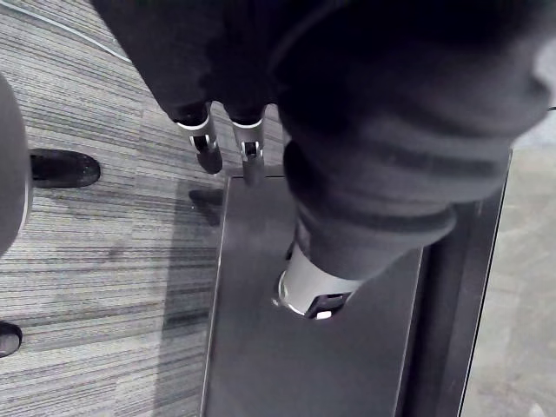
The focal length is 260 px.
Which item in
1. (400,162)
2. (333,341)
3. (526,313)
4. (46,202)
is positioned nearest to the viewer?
(400,162)

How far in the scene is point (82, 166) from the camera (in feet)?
1.589

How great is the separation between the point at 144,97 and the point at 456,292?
64.4 cm

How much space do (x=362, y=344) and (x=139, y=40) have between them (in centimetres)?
25.9

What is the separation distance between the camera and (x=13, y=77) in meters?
0.435

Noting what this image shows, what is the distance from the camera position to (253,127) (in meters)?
0.121

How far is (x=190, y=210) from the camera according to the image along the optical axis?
0.654 m

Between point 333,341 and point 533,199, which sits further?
point 333,341

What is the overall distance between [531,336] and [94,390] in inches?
29.90

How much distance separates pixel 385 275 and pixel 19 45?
2.214 ft

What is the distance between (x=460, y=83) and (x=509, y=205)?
17.1 centimetres

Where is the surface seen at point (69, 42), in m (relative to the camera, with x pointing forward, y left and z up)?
(0.475, 0.398, 0.324)

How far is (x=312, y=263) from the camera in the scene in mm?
78

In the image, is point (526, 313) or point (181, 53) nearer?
point (181, 53)

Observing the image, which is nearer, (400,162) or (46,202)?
(400,162)

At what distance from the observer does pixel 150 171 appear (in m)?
0.586

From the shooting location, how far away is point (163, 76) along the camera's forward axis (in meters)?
0.076

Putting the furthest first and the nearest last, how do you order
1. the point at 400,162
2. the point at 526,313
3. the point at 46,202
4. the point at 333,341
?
the point at 46,202 > the point at 333,341 > the point at 526,313 > the point at 400,162

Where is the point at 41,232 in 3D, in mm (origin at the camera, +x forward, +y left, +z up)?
(482, 453, -26)

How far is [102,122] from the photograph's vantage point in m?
0.521

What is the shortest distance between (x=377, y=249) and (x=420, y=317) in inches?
6.86

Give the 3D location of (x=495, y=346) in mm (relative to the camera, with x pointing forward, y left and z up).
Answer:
(167, -133, -81)

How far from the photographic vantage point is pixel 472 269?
18.0 centimetres
